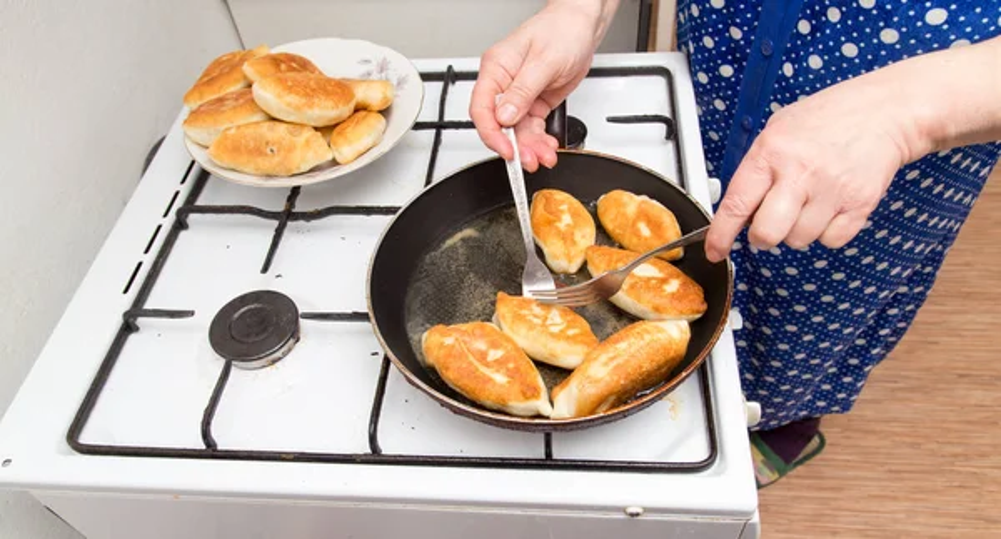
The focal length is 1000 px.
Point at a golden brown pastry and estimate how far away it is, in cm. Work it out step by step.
Pixel: (621, 367)
Opposite edges: (551, 416), (688, 326)
Size in pixels = √((688 - 551)² + (416 - 326)²) = 164 px
Actual size ≈ 11.6 cm
Distance = focal length · actual size / size in pixels = 1000 · 11.6 / 164 = 70.7 cm
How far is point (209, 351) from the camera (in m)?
0.79
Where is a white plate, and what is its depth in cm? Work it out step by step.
Pixel: (342, 69)
Opposite edges: (227, 179), (409, 62)
Size in pixels = √((409 - 227)² + (179 - 62)²) = 216 px
Actual size ≈ 20.4 cm
Distance = focal length · actual size / size in pixels = 1000 · 20.4 / 216 = 94.4 cm
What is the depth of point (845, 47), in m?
0.80
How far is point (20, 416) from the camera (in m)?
0.76
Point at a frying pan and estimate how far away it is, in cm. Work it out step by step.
Pixel: (491, 259)
Opposite edges: (367, 282), (724, 262)
Size in pixels = √((724 - 367)² + (282 - 262)²) = 358 px
Actual size ≈ 29.3 cm
Distance = focal length · actual size / size in pixels = 1000 · 29.3 / 358 = 81.8 cm
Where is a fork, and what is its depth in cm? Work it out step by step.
Pixel: (608, 277)
Opposite edges: (541, 302), (708, 229)
Size in pixels = √((708 - 541)² + (302 - 229)²) = 182 px
Actual size ≈ 14.0 cm
Distance = focal length · actual size / size in pixels = 1000 · 14.0 / 182 = 76.9 cm
